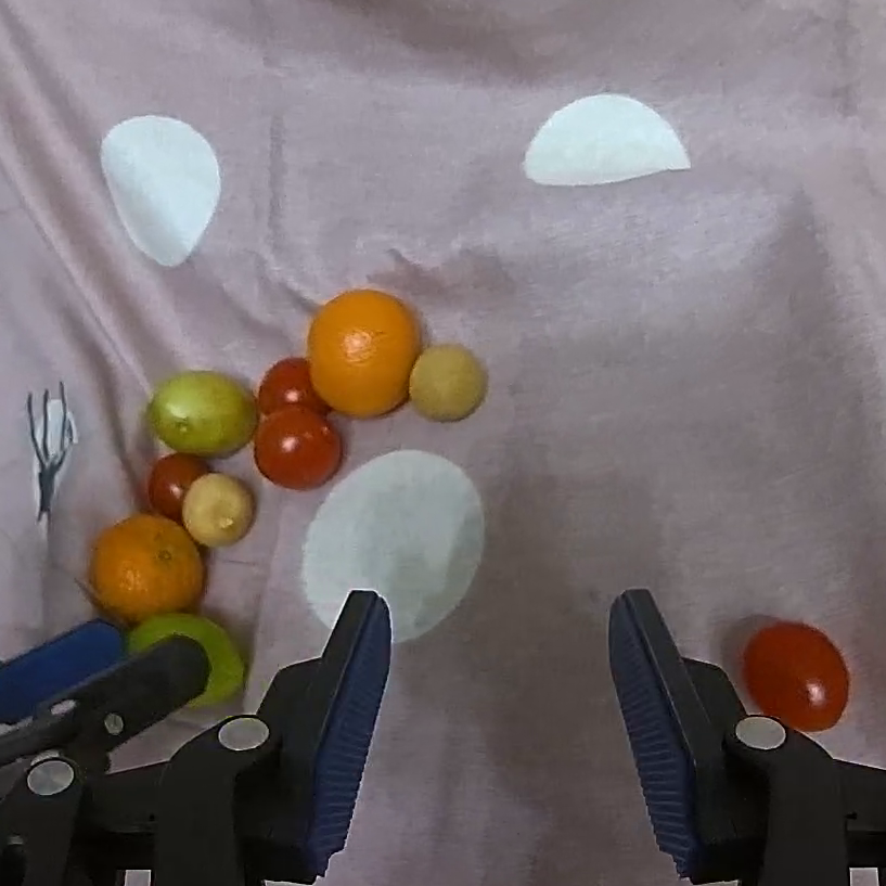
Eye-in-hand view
<question>If pixel rows were numbered from the bottom of the photo upward, which of the yellow-green fruit near (446, 384) or the red tomato near (795, 673) would sit on a higher-numbered row? Format: JSON</question>
<answer>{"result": "the yellow-green fruit"}</answer>
<question>If I poke the red tomato near (795, 673) on its left side, will it slide toward the centre of the photo? Format: JSON</question>
<answer>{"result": "no"}</answer>
<question>With only the camera's flash as light, would the red tomato near (795, 673) receive less flash light than the yellow-green fruit near (446, 384)? Format: JSON</question>
<answer>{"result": "no"}</answer>
<question>Which side of the frame, right or left, would you cut away to lose the yellow-green fruit near (446, 384) while keeping the red tomato near (795, 673)? Format: JSON</question>
<answer>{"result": "left"}</answer>
<question>Would `dist(the yellow-green fruit near (446, 384)) > dist(the red tomato near (795, 673))` evaluate to true, with dist measured from the camera? Format: JSON</question>
<answer>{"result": "yes"}</answer>
<question>To push the green fruit near (205, 413) away from the yellow-green fruit near (446, 384), should I put my hand on the left or right side of the green fruit near (205, 413), as seen from the camera? Format: JSON</question>
<answer>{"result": "right"}</answer>
